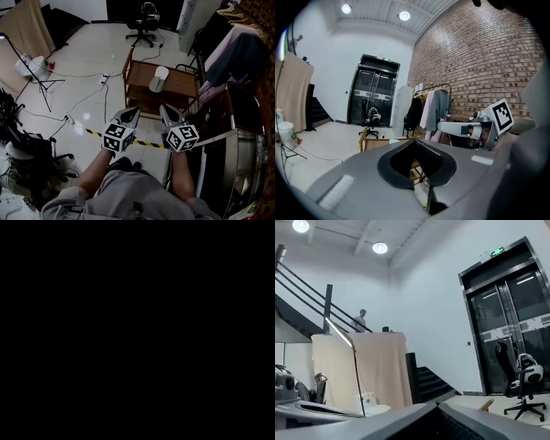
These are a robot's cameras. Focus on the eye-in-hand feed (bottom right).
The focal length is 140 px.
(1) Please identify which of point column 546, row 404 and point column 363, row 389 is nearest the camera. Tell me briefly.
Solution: Point column 546, row 404 is nearer the lens.
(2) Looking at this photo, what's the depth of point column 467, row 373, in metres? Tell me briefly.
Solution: Somewhere near 3.21 m.
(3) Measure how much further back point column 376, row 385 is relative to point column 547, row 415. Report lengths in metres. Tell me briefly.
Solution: 1.53 m farther.
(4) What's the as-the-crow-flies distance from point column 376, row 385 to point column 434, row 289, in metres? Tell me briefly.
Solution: Close to 3.11 m.
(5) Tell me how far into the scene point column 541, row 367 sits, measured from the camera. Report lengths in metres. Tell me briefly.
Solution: Around 1.26 m.
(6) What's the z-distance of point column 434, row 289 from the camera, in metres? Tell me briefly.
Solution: 4.15 m or so.
